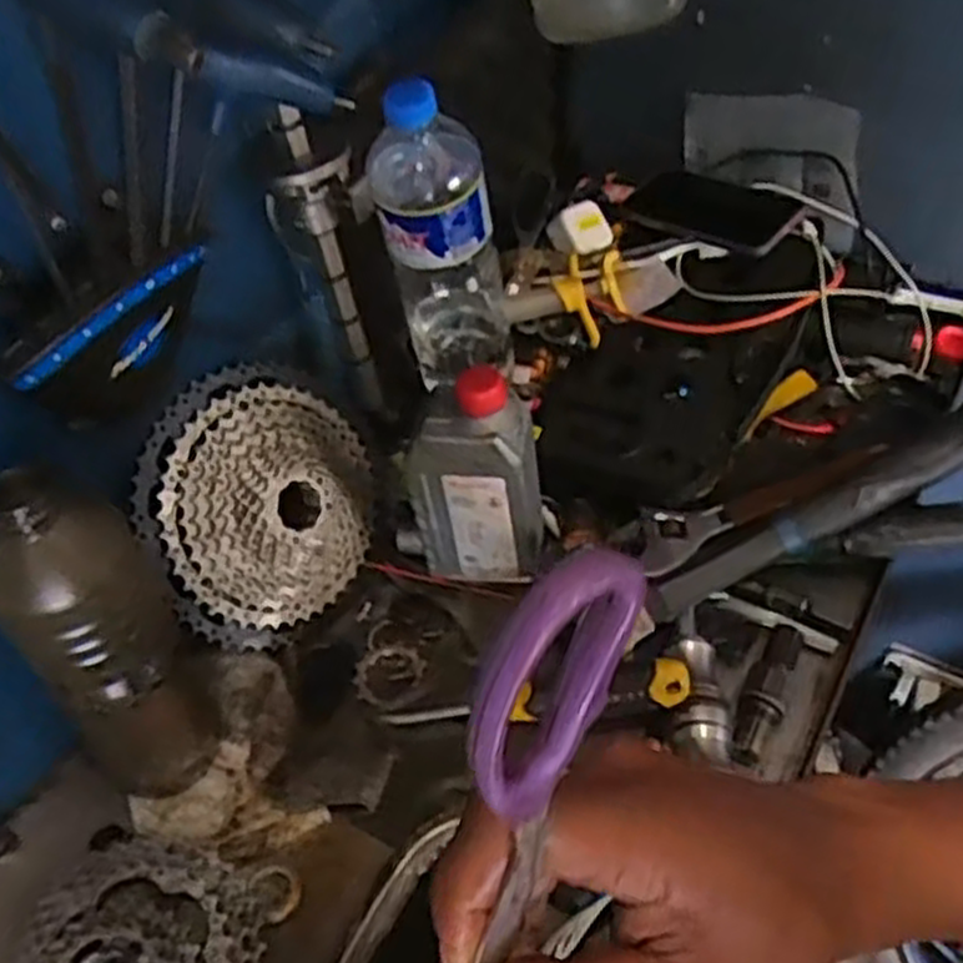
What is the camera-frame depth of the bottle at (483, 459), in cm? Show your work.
Opposite edges: (475, 365), (499, 581)
True span across the line of sight ≈ 14.8 cm
Span in the image = √((499 - 475)² + (581 - 365)²) = 217 px
Focal length ≈ 940 px
Depth = focal length × true span / span in the image = 940 × 14.8 / 217 = 64.1 cm
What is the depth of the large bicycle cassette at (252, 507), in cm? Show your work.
Opposite edges: (254, 364), (254, 649)
True span across the line of sight ≈ 19.5 cm
Span in the image = 649 - 364 = 285 px
Depth = focal length × true span / span in the image = 940 × 19.5 / 285 = 64.3 cm
